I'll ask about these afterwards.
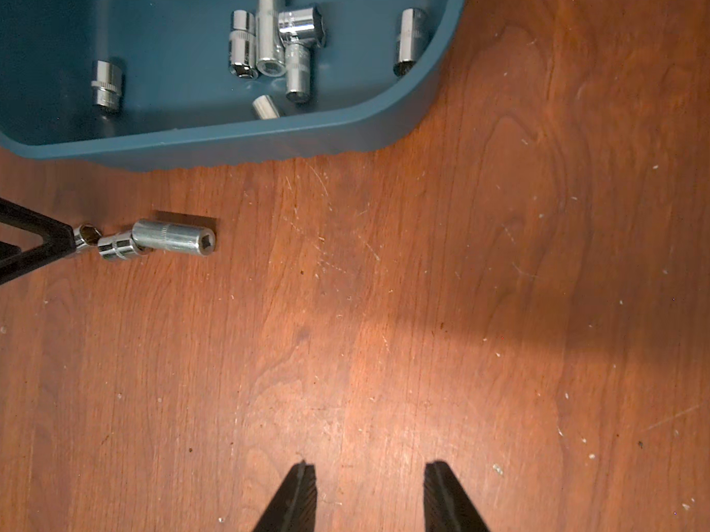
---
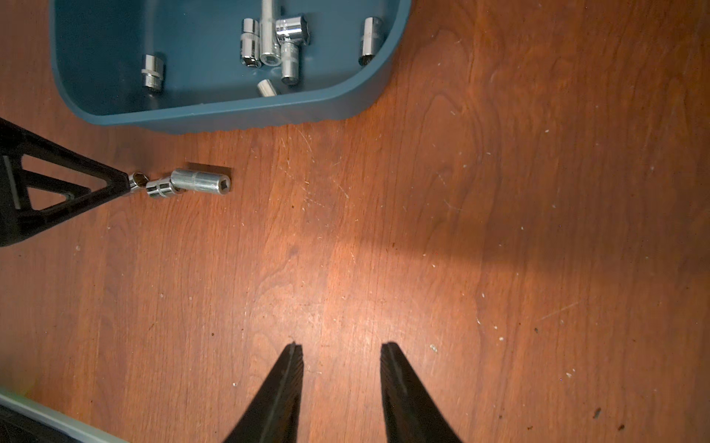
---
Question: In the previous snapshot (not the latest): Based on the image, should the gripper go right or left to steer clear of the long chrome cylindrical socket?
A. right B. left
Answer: A

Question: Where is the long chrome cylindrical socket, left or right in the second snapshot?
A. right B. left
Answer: B

